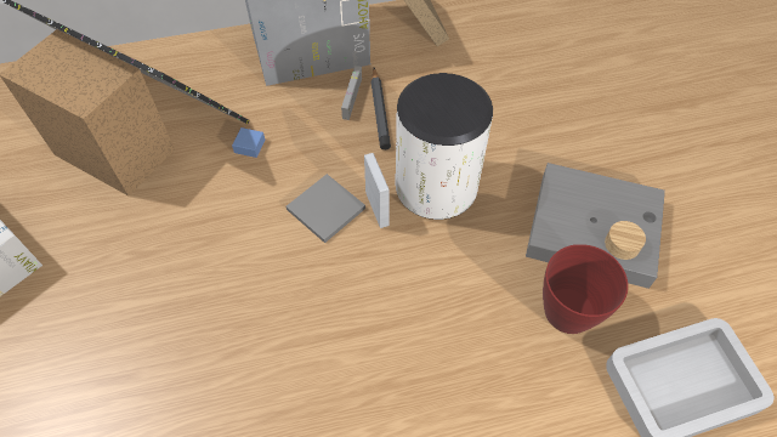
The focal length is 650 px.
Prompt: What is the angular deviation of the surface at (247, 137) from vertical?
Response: 90 deg

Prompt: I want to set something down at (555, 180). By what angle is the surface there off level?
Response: 0 deg

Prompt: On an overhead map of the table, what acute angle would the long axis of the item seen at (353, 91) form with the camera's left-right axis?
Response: 79 deg

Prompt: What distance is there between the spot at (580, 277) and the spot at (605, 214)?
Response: 6.6 cm

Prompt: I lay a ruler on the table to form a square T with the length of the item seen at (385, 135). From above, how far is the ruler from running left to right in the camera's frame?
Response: 7 deg

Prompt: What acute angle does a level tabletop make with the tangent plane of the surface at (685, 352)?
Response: 0 deg

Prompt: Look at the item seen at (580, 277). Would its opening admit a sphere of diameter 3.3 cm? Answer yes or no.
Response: yes

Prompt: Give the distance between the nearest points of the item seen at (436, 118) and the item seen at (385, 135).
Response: 2.3 cm

